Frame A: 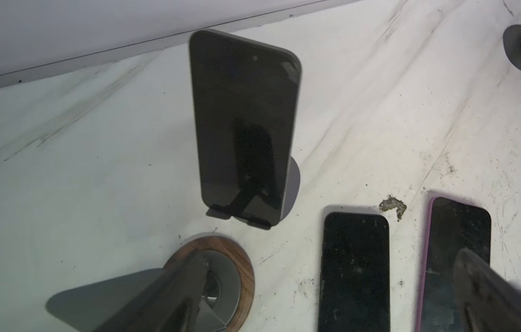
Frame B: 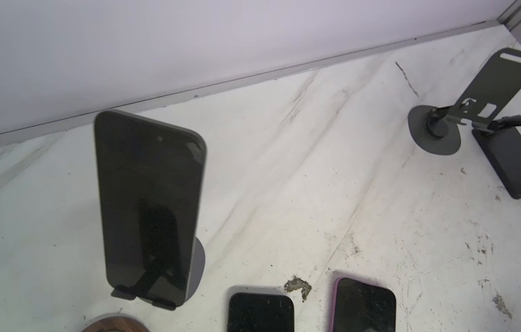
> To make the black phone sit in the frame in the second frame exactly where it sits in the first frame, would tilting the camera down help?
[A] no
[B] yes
B
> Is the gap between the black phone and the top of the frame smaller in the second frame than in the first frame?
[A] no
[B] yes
A
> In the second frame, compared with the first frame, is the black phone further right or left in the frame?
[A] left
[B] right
A
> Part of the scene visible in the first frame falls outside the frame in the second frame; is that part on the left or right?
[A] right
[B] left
B
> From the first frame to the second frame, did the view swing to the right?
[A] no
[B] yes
B
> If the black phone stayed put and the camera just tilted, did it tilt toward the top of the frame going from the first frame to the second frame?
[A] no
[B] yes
B
